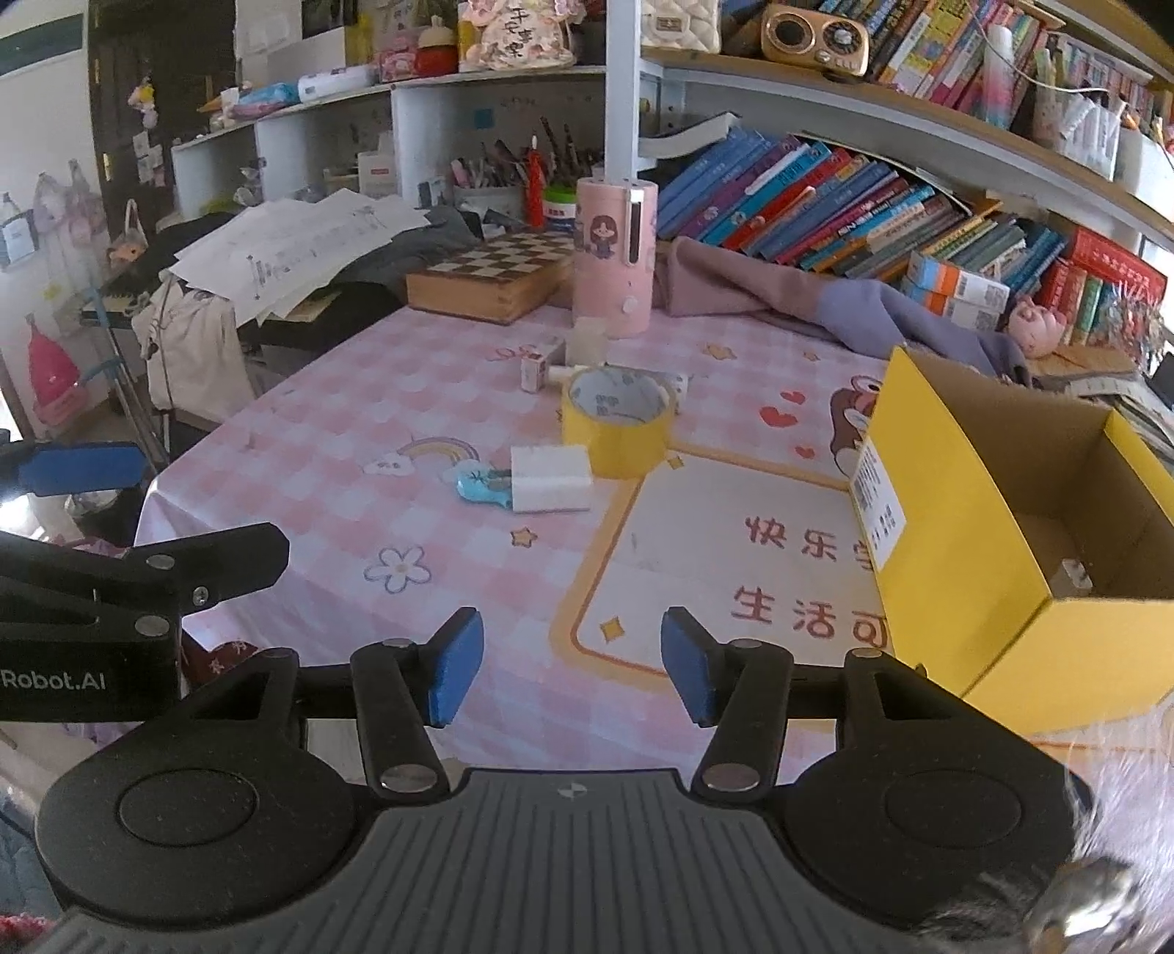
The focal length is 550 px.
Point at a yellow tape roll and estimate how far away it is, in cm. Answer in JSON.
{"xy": [633, 435], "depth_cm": 36.6}
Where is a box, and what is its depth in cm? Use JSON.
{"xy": [935, 276], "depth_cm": 55.8}
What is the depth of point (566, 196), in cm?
75.8
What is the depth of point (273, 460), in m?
0.398
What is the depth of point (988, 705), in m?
0.177
